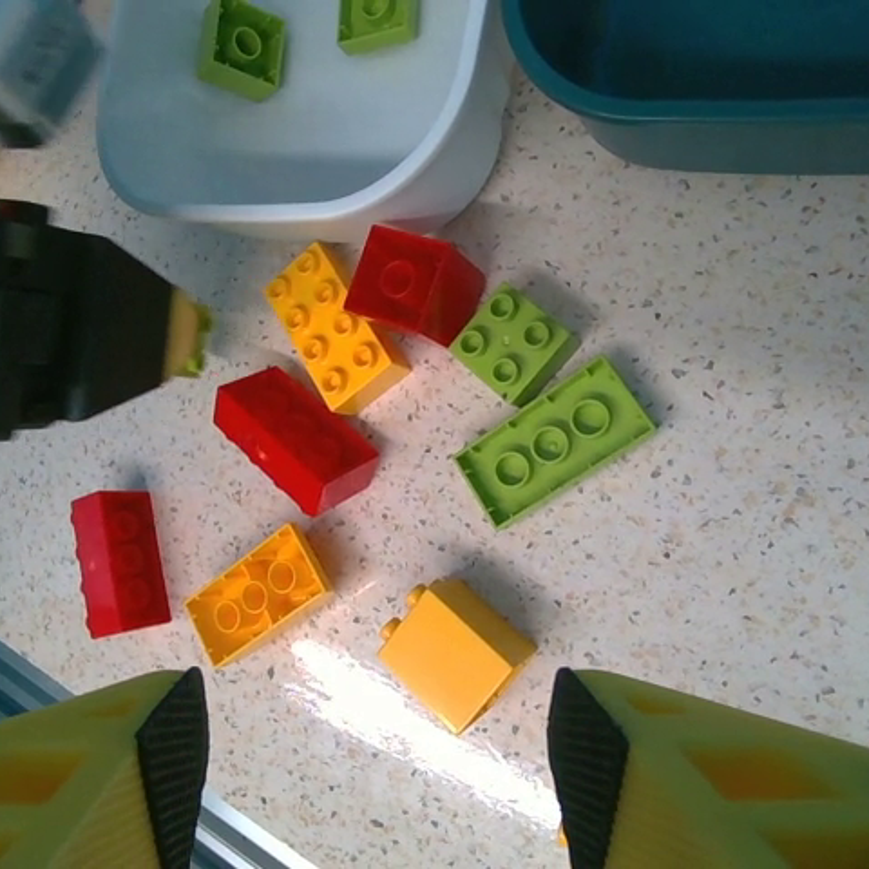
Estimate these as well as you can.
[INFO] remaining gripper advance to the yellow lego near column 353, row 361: 18.8 cm
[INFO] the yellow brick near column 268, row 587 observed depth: 28.4 cm
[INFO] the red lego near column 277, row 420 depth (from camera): 27.6 cm
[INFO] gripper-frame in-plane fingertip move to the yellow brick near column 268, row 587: 4.1 cm to the left, then 10.6 cm down
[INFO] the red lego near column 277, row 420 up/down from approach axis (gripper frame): 4.3 cm down
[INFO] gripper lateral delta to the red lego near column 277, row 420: 3.7 cm to the left
